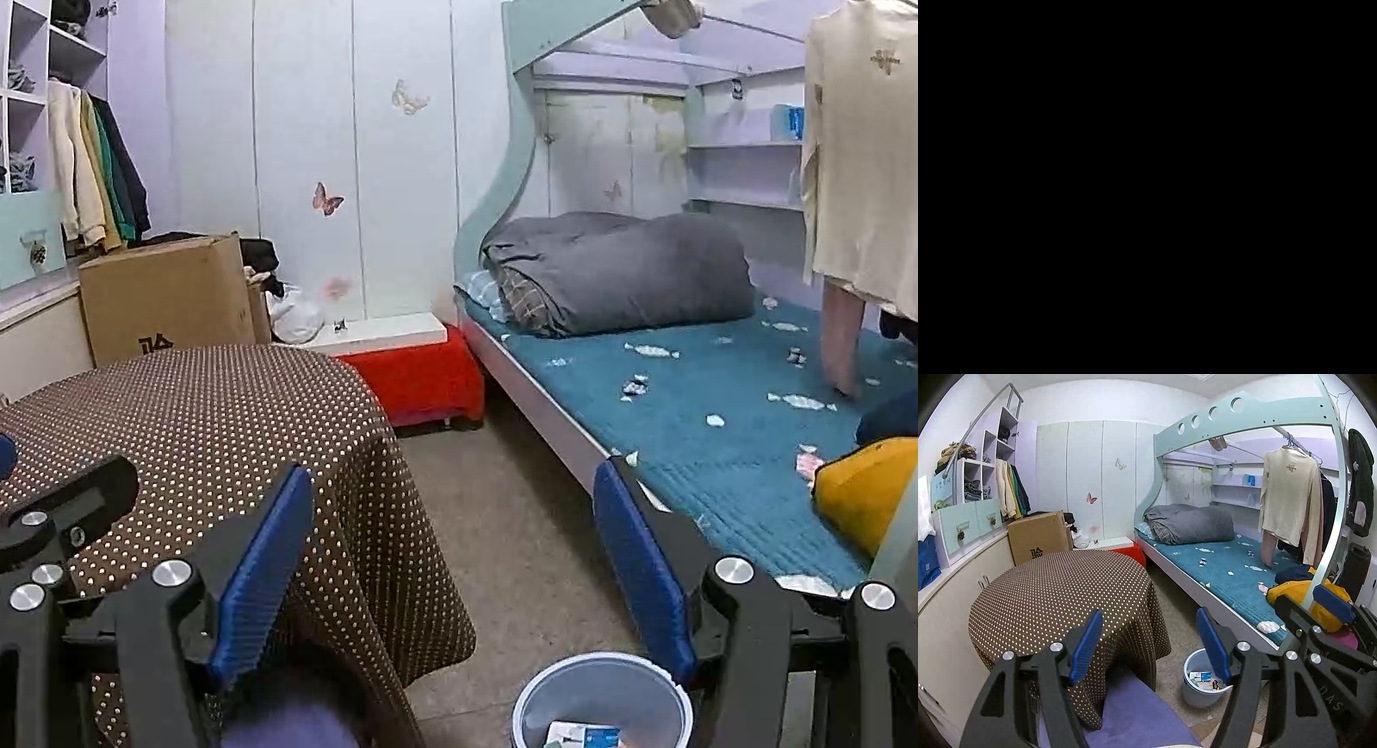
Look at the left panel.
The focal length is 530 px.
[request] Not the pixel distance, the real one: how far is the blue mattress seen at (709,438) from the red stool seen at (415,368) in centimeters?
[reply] around 112.0 centimetres
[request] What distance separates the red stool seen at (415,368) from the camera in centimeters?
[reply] around 186.0 centimetres
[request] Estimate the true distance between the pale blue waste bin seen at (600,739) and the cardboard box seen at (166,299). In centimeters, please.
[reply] around 140.7 centimetres
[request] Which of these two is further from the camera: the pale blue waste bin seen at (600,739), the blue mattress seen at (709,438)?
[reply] the blue mattress
